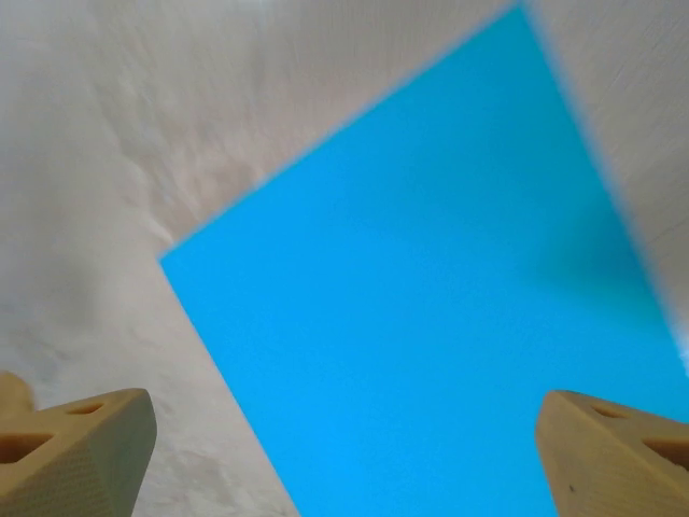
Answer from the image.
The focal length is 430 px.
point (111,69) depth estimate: 189 millimeters
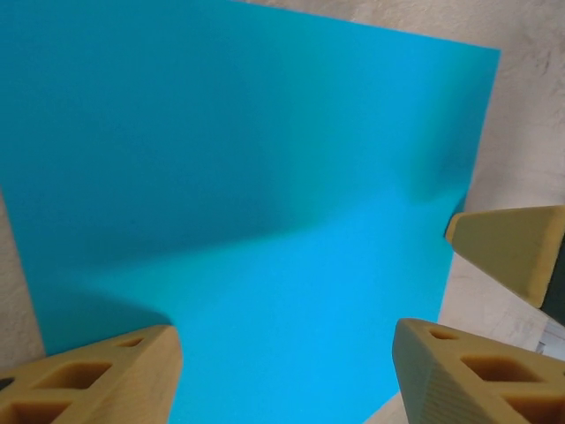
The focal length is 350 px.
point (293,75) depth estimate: 92 millimeters
